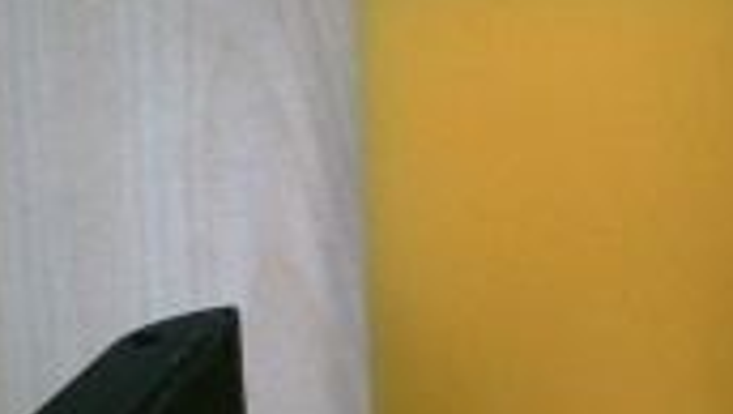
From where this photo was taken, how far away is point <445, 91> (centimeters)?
roughly 13 centimeters
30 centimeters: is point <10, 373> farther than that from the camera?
no
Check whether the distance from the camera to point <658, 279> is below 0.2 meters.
yes
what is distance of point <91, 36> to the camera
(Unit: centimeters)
roughly 19 centimeters
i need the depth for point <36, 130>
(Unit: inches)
roughly 7 inches
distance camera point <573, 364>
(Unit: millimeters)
roughly 116 millimeters
